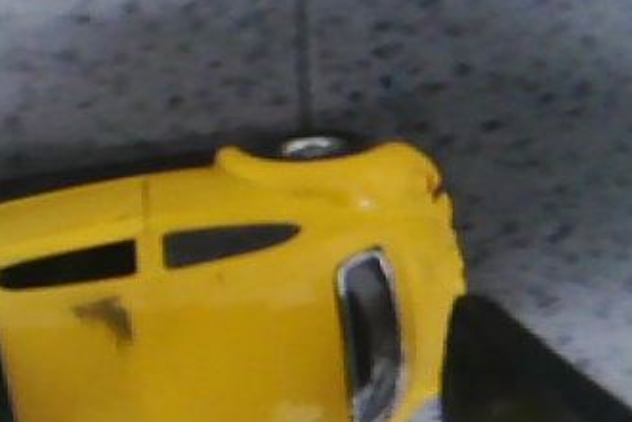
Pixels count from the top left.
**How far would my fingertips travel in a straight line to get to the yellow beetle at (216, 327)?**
Close to 0.3 in.

